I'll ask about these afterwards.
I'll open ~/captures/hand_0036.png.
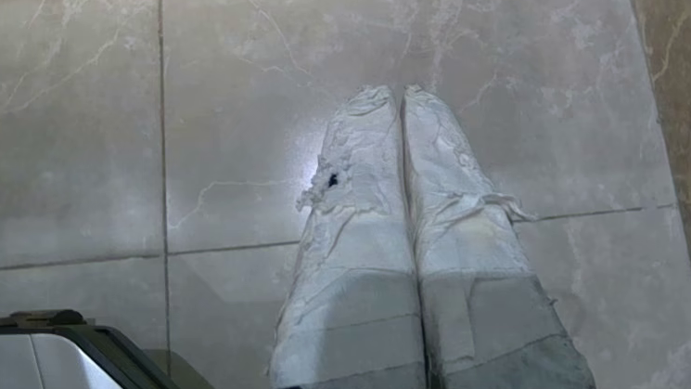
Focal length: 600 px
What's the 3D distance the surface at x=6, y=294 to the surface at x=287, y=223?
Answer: about 31.3cm
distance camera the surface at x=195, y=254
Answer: about 65.6cm
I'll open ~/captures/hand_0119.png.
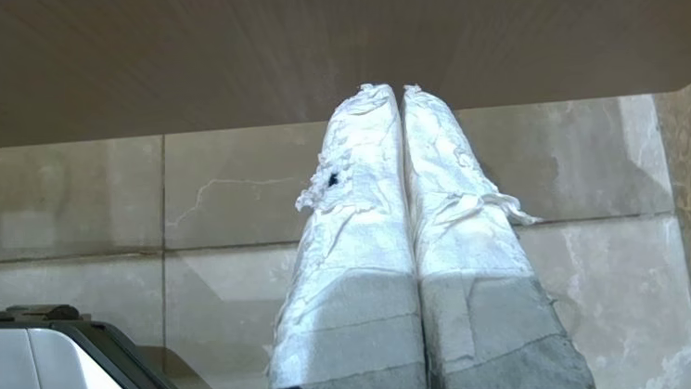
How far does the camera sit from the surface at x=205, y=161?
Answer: about 66.8cm
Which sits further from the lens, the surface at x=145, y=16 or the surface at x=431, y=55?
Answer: the surface at x=431, y=55
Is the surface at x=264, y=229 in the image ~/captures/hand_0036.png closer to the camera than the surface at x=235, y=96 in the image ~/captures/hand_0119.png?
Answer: nope
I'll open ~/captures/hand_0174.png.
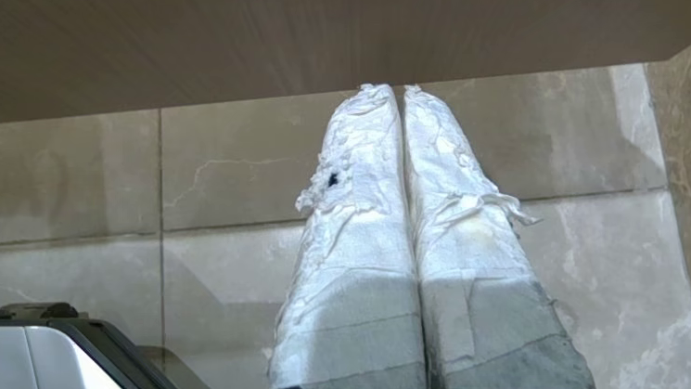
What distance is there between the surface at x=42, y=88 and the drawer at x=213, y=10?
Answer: about 17.4cm
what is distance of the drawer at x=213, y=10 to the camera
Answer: about 32.7cm
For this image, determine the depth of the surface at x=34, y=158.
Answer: about 67.6cm
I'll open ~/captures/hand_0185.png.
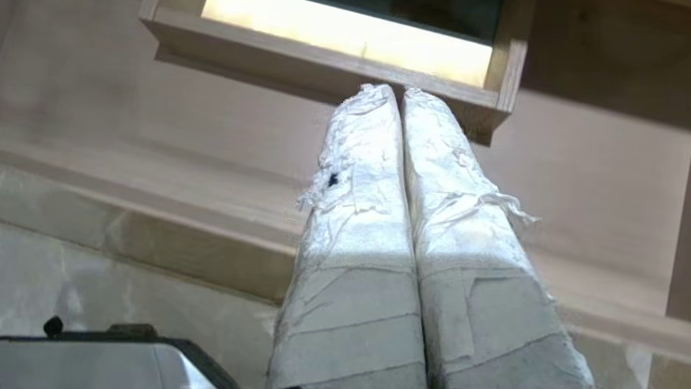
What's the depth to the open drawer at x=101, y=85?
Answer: about 74.8cm
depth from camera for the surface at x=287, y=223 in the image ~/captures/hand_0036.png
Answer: about 65.5cm
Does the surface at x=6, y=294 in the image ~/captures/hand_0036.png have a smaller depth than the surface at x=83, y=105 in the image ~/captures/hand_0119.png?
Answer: nope
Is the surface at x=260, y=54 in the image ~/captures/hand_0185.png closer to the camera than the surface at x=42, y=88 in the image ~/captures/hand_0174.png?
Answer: nope
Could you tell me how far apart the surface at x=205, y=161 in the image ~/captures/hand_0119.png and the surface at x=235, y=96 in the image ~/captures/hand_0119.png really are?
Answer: about 28.1cm
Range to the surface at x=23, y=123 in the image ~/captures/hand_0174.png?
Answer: about 68.3cm
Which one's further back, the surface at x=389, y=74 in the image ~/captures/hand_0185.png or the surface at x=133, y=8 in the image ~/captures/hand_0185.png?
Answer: the surface at x=133, y=8 in the image ~/captures/hand_0185.png
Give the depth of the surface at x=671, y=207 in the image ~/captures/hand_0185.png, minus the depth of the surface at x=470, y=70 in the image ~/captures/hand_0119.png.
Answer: 36.8cm
